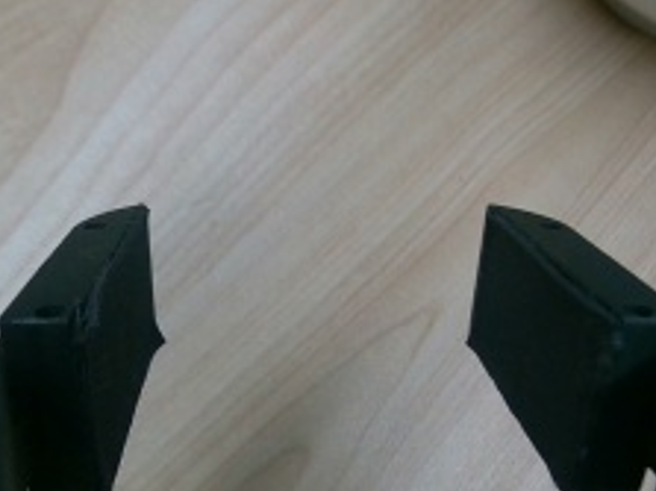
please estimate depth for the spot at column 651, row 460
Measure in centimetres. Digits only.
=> 8.0
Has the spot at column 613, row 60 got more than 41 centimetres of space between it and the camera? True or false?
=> false
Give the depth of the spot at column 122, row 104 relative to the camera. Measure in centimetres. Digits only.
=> 17.9
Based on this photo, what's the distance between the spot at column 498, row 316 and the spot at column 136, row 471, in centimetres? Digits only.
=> 9.0
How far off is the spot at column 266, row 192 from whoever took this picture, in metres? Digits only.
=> 0.174
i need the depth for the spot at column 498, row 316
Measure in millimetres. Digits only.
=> 105
